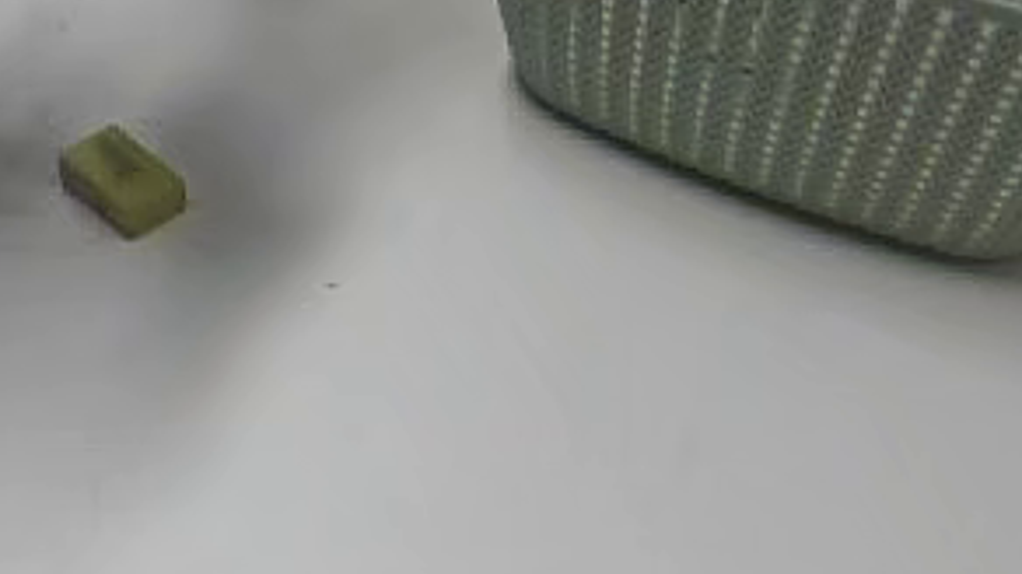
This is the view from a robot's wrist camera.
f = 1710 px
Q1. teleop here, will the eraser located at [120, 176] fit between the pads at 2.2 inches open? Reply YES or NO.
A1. YES

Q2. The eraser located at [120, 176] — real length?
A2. roughly 1.4 inches

